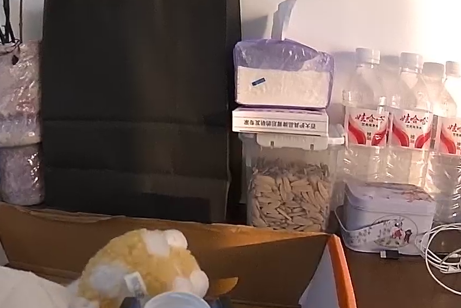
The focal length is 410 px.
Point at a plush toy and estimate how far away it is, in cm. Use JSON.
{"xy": [143, 265], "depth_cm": 19.8}
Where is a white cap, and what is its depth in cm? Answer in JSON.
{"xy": [364, 54], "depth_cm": 44.0}
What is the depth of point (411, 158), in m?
0.46
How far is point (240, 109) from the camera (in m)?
0.41
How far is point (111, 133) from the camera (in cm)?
49.5
